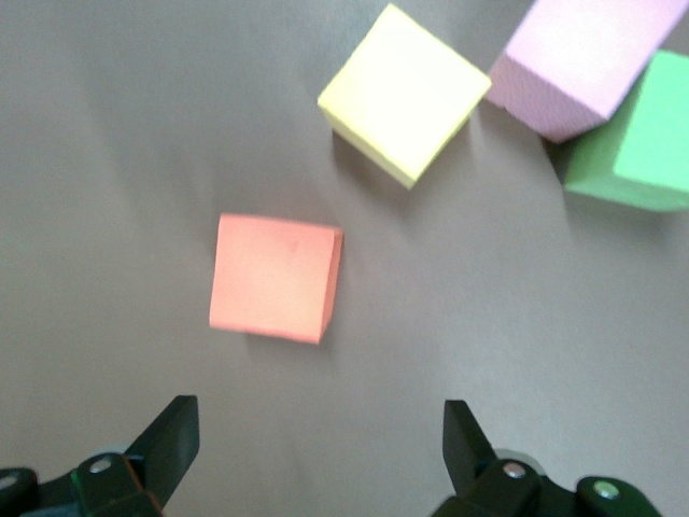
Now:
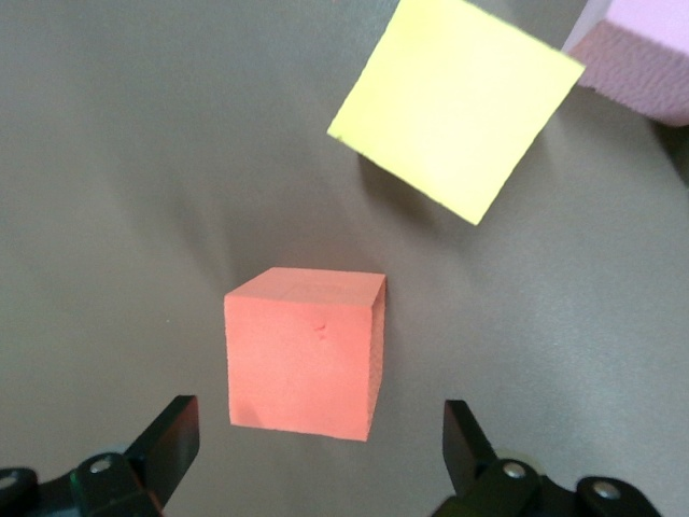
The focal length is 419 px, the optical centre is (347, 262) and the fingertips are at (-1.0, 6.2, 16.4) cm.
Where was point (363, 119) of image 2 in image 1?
[343, 95]
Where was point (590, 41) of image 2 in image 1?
[499, 69]
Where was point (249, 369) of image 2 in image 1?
[231, 277]
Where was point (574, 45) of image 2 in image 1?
[491, 72]
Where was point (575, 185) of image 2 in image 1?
[489, 175]
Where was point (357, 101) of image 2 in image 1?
[341, 82]
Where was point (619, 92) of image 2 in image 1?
[520, 111]
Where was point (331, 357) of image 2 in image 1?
[298, 271]
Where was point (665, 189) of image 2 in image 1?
[549, 186]
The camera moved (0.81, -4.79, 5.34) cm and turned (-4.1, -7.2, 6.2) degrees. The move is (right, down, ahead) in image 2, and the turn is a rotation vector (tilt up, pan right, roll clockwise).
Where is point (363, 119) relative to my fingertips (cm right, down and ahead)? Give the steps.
In image 1: (343, 95)
Lens distortion: small
Corrected for the turn = (343, 95) rotated by (4.1, 7.2, -6.2) degrees = (376, 57)
Disparity in y = 57 − 119 = -62 px
Pixels from centre = 57 − 262 = -205 px
Depth = (focal length × move down − pixels from centre × move ahead) ÷ disparity = (419 × (-4.79) − (-205) × 5.34) ÷ (-62) = (-2007.01 − (-1094.7)) ÷ (-62) = -912.31 ÷ (-62) = 14.7 cm
Right of the camera = (x − centre x) × depth ÷ focal length = (363 − 347) × 14.7 ÷ 419 = 0.6 cm
Down from the camera = (y − centre y) × depth ÷ focal length = (119 − 262) × 14.7 ÷ 419 = -5.0 cm
Offset = (right, down, depth) − fingertips = (0.6, -5.0, 14.7) − (-1.0, 6.2, 16.4) = (1.6, -11.2, -1.7) cm
Would the fingertips close on that exact spot? no
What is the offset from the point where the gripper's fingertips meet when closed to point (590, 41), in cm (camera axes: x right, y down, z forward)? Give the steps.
In image 1: (499, 69)
Lens distortion: small
Corrected for the turn = (499, 69) rotated by (4.1, 7.2, -6.2) degrees = (543, -1)
Disparity in x = 543 − 590 = -47 px
Pixels from centre = 543 − 347 = 196 px
Depth = (focal length × move right − pixels from centre × move ahead) ÷ disparity = (419 × 0.81 − 196 × 5.34) ÷ (-47) = (339.39 − 1046.64) ÷ (-47) = -707.25 ÷ (-47) = 15.0 cm
Right of the camera ≈ 8.8 cm
Down from the camera ≈ -8.0 cm
Offset = (right, down, depth) − fingertips = (8.8, -8.0, 15.0) − (-1.0, 6.2, 16.4) = (9.8, -14.2, -1.4) cm
Would the fingertips close on that exact spot? no
